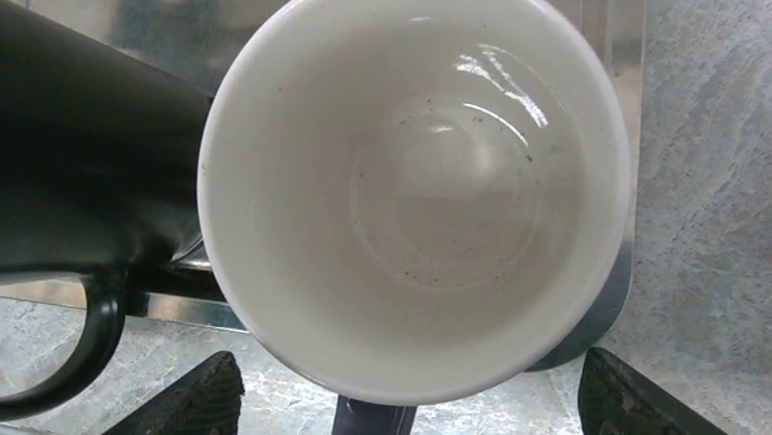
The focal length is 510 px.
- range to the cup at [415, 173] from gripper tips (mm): 85
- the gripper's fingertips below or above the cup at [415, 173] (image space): below
